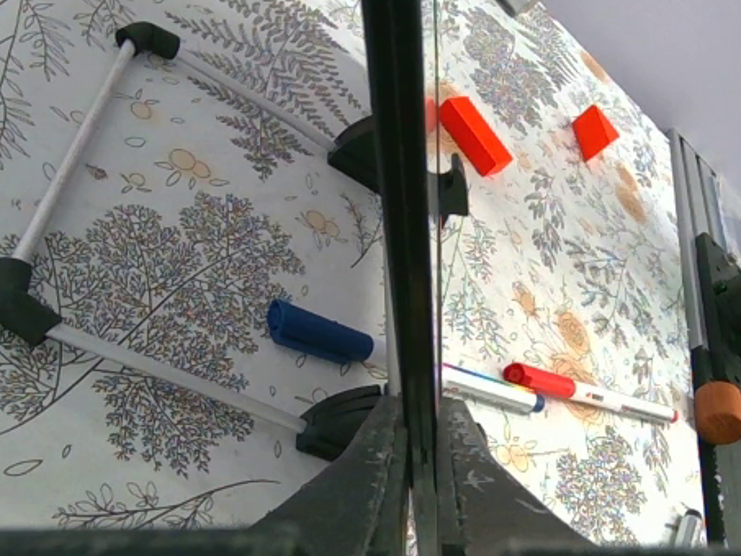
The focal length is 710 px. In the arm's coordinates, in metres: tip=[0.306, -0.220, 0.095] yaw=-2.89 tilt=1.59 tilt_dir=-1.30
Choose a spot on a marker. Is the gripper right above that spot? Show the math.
Marker: at (540, 380)
Going straight down, the gripper lands at: (231, 551)
Gap right in the image ≈ 0.133 m
Gap up in the image ≈ 0.120 m
Image right, in the arm's axes = (cos(yaw), sin(yaw)) = (cos(-2.89), sin(-2.89)) = (-0.969, -0.249)
Image up, in the arm's axes = (-sin(yaw), cos(yaw)) = (0.249, -0.969)
Move = gap right · image right + gap up · image up = 0.133 · (-0.969, -0.249) + 0.120 · (0.249, -0.969) = (-0.099, -0.149) m
New position = tip + move = (0.306, -0.220) + (-0.099, -0.149) = (0.207, -0.369) m
Distance to move = √((-0.099)² + (-0.149)²) = 0.179 m
Lined up (within 0.02 m)? 0.179 ≥ 0.02, so no
